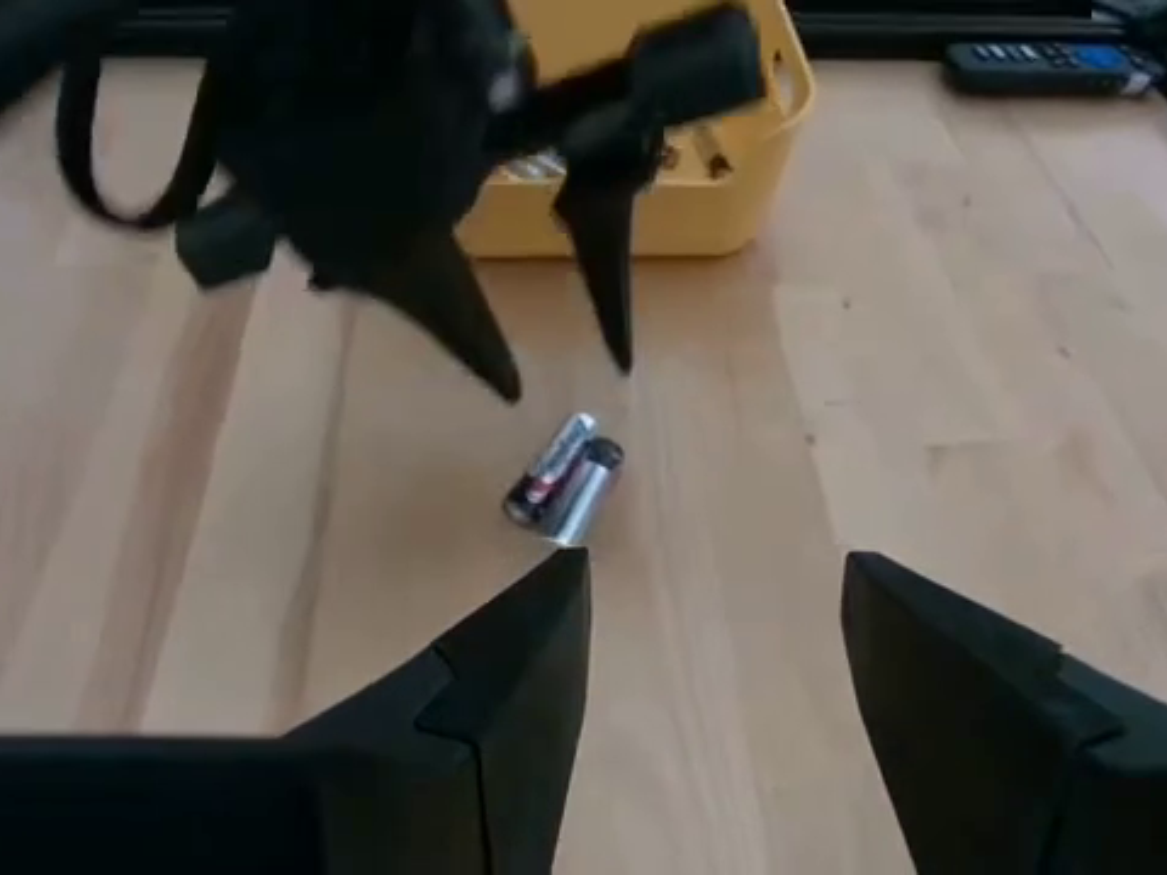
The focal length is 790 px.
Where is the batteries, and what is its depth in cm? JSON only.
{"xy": [565, 477], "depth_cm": 29.7}
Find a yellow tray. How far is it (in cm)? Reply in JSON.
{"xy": [703, 207], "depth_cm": 34.8}
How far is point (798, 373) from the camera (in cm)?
34.3
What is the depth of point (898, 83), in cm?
49.6
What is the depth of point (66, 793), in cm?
3.4
